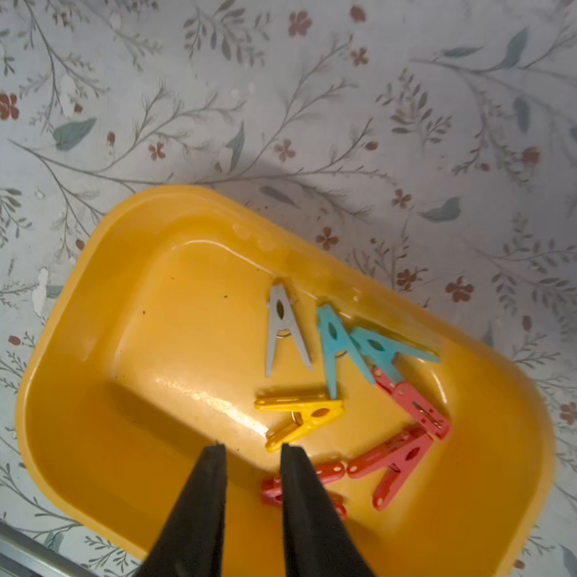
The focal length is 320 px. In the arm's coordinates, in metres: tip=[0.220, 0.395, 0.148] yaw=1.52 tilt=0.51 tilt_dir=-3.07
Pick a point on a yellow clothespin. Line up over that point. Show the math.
Yellow clothespin: at (311, 409)
Where the gripper would land: (266, 372)
Error right in the image ~ 0.030 m
Error up in the image ~ -0.020 m
Image right, in the arm's axes = (cos(yaw), sin(yaw)) = (cos(1.52), sin(1.52)) = (0.051, 0.999)
Image up, in the arm's axes = (-sin(yaw), cos(yaw)) = (-0.999, 0.051)
Move = error right * image right + error up * image up = 0.030 * (0.051, 0.999) + (-0.020) * (-0.999, 0.051) = (0.022, 0.029) m
New position = tip + move = (0.220, 0.395) + (0.022, 0.029) = (0.242, 0.424) m
Length of the move = sqrt(0.022**2 + 0.029**2) = 0.036 m
Lined up before the move (within 0.02 m)? 0.036 >= 0.02, so no
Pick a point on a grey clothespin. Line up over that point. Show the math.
Grey clothespin: at (282, 321)
Where the gripper would land: (266, 372)
Error right in the image ~ 0.011 m
Error up in the image ~ 0.033 m
Image right, in the arm's axes = (cos(yaw), sin(yaw)) = (cos(1.52), sin(1.52)) = (0.051, 0.999)
Image up, in the arm's axes = (-sin(yaw), cos(yaw)) = (-0.999, 0.051)
Move = error right * image right + error up * image up = 0.011 * (0.051, 0.999) + 0.033 * (-0.999, 0.051) = (-0.032, 0.013) m
New position = tip + move = (0.220, 0.395) + (-0.032, 0.013) = (0.188, 0.408) m
Length of the move = sqrt((-0.032)**2 + 0.013**2) = 0.035 m
Lined up before the move (within 0.02 m)? 0.035 >= 0.02, so no
